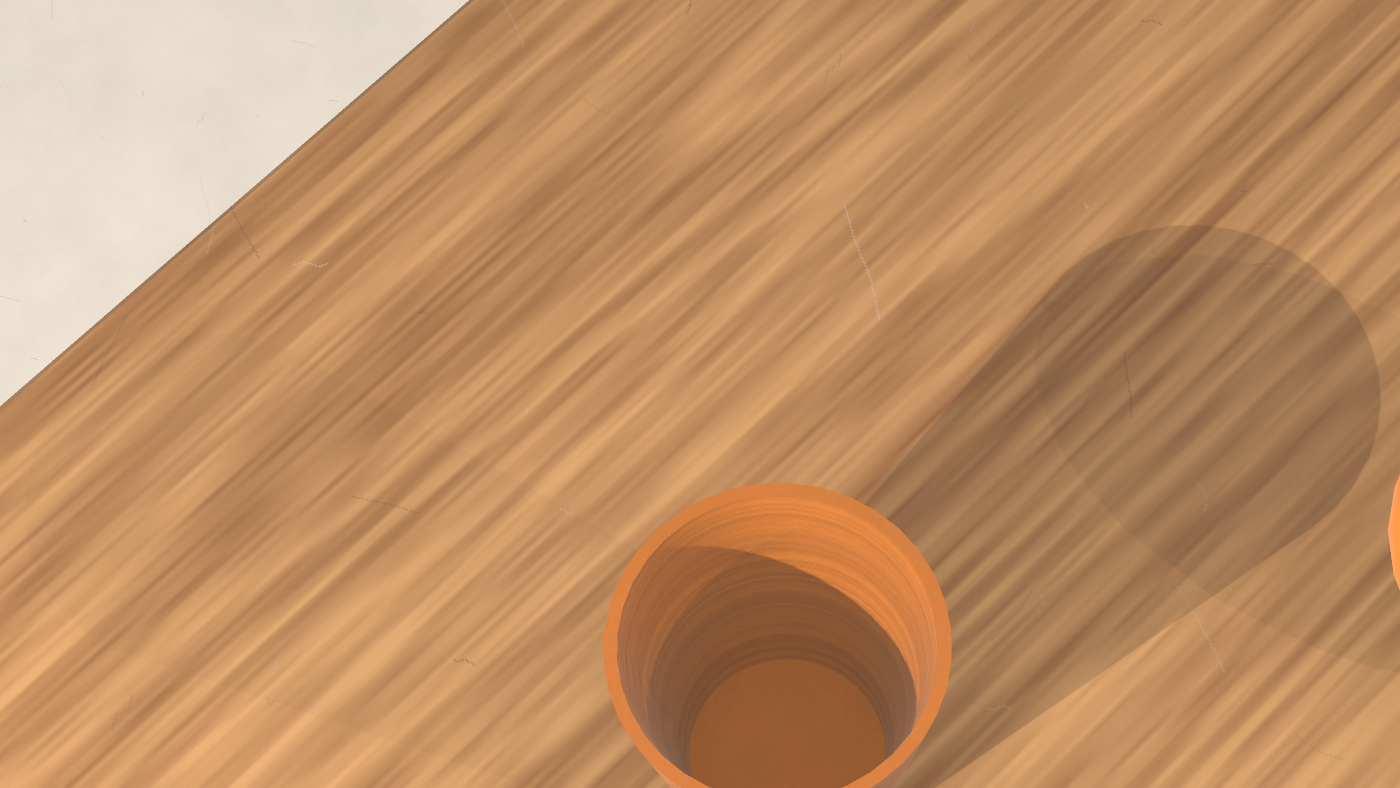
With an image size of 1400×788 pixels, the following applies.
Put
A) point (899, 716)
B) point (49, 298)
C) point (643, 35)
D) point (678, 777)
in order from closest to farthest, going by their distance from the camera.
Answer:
point (678, 777) → point (899, 716) → point (643, 35) → point (49, 298)

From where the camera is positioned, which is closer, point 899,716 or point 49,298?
point 899,716

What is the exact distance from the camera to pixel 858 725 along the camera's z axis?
2.620ft

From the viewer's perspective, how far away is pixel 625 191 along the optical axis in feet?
2.830

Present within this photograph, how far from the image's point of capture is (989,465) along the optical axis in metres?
0.828

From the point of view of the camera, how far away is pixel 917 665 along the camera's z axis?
747mm

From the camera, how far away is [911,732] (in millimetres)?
712

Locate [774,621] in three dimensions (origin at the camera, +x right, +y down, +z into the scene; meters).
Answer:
(0.018, 0.055, 0.788)

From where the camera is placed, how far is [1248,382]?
2.732 ft

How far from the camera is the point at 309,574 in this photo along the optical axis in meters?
0.826

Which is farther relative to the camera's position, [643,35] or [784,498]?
[643,35]

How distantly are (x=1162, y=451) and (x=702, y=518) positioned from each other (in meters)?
0.148

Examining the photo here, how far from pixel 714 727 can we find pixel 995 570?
81 millimetres

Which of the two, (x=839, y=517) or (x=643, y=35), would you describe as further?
(x=643, y=35)

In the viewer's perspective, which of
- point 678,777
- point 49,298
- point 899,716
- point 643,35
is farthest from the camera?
point 49,298

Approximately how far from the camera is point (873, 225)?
85.5cm

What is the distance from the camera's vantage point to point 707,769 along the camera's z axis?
79.6 centimetres

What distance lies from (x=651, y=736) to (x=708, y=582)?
4.2cm

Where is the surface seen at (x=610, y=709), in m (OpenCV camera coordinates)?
(-0.022, 0.077, 0.808)

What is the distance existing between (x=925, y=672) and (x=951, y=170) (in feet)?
0.571

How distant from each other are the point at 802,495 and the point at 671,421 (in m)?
0.107

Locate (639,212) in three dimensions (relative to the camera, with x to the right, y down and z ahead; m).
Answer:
(-0.016, -0.047, 0.860)

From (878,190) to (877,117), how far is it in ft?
0.070
